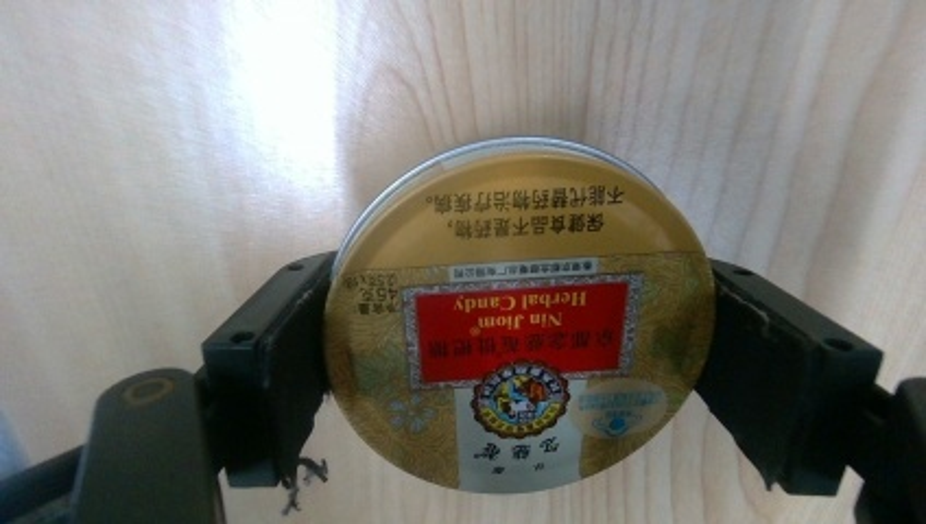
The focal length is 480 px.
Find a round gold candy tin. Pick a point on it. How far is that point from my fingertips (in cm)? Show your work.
Where the fingertips would meet: pixel (499, 289), depth ≈ 11.2 cm
Round gold candy tin: pixel (518, 313), depth ≈ 7.8 cm
Forward = object depth − fingertip depth = 7.8 − 11.2 = -3.4 cm
Right of the fingertips ≈ 0.0 cm
Down from the fingertips ≈ 0.2 cm
Straight-line distance = √(forward² + right² + down²) = √((-3.4)² + 0.0² + 0.2²) = 3.4 cm
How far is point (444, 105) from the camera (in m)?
0.110
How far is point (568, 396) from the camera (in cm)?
8.5
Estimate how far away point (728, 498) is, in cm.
17.1
